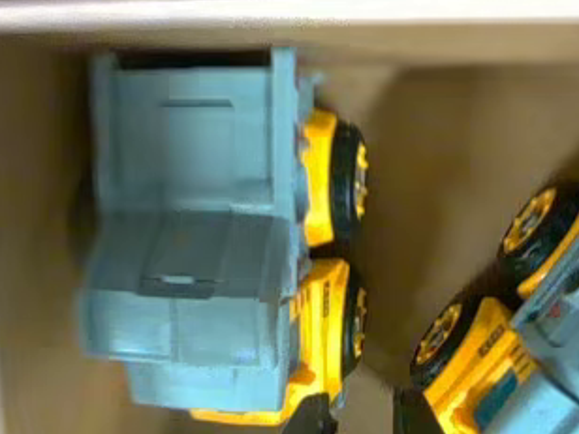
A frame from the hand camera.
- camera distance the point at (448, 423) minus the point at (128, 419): -0.032 m.
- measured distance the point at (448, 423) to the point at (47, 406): 0.096 m.
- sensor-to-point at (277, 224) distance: 0.135 m.
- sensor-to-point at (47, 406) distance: 0.146 m.
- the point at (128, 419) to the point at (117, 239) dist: 0.070 m.
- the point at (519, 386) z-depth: 0.135 m.
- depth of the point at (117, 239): 0.142 m.
